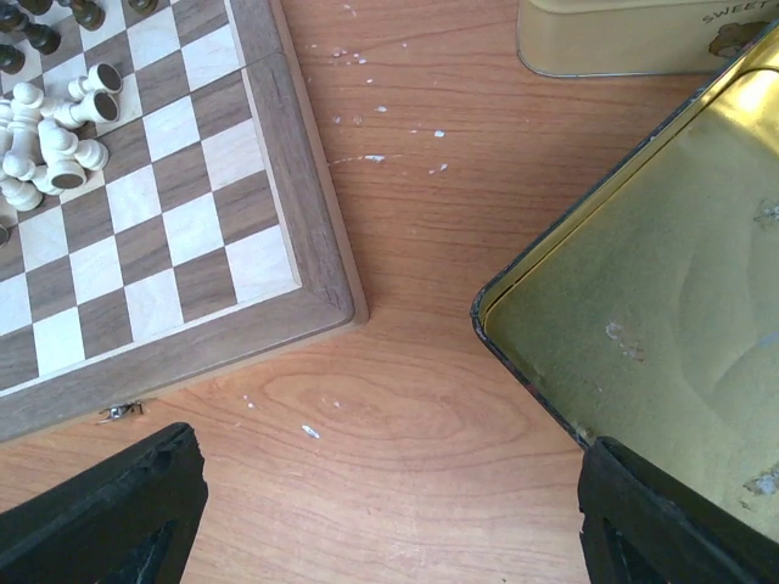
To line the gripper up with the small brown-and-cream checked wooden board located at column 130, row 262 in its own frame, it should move 0.137 m to the left and 0.028 m down.
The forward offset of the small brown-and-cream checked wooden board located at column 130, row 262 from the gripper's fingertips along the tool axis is 0.152 m.
